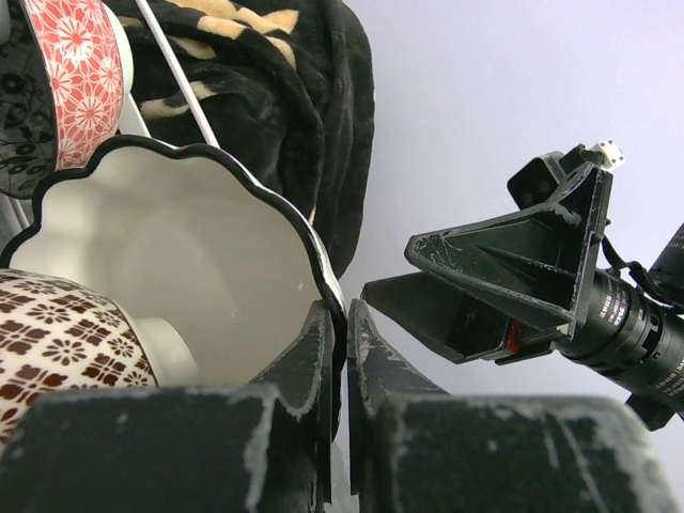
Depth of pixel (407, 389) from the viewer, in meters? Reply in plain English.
Relative to the camera, pixel (407, 389) sits at a depth of 0.074 meters.
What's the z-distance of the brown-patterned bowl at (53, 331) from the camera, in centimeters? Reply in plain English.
The range from the camera to the brown-patterned bowl at (53, 331) is 8.8 centimeters.
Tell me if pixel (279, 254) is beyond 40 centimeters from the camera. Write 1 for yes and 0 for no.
0
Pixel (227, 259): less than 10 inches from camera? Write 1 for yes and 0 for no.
1
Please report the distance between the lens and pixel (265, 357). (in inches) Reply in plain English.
Pixel (265, 357) has a depth from the camera of 6.2 inches.
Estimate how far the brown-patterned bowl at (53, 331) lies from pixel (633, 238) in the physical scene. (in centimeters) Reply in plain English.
The direct distance between pixel (633, 238) and the brown-patterned bowl at (53, 331) works out to 65.5 centimeters.
